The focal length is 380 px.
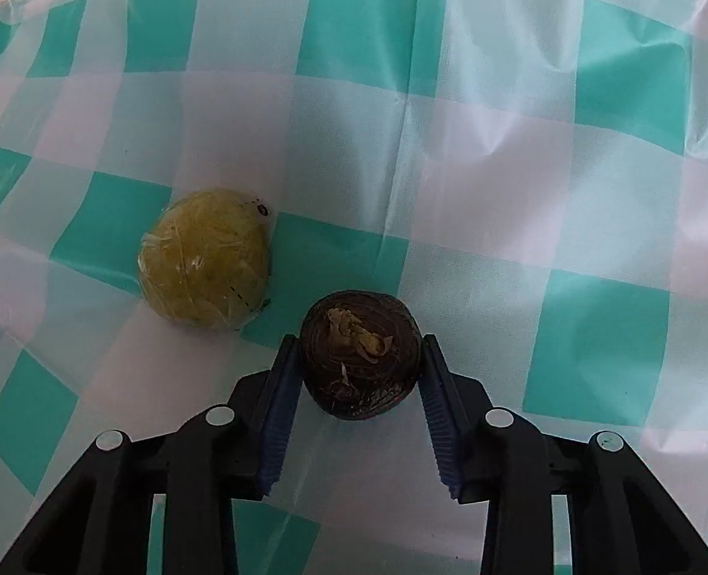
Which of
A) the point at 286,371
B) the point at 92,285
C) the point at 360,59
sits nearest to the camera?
the point at 286,371

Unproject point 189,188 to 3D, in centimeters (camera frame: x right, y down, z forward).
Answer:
(-7.8, -4.5, 16.1)

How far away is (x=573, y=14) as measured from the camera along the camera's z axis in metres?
0.096

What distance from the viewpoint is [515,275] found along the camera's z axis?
0.429 feet

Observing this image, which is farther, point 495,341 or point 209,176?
point 209,176

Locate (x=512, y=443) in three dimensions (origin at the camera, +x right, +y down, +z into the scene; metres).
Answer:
(0.034, 0.034, 0.071)

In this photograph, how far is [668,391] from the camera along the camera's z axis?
0.354 feet

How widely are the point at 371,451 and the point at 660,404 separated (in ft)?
0.384

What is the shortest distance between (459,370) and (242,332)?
3.39 inches

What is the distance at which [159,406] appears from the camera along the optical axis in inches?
5.09

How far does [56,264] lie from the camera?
14.4 cm

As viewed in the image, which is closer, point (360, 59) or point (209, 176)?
point (360, 59)

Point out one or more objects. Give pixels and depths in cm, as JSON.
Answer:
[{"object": "wrapped fruit", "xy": [206, 265], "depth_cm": 12.6}, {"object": "firm dark fruit", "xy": [361, 365], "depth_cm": 10.4}, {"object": "tablecloth", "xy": [479, 155], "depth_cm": 13.1}]

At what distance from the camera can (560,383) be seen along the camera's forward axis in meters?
0.123

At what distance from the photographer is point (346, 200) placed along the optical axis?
147 mm

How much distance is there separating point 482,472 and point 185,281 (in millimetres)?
112

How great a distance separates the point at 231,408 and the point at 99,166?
16.1 cm

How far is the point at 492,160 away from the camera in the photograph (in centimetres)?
12.9
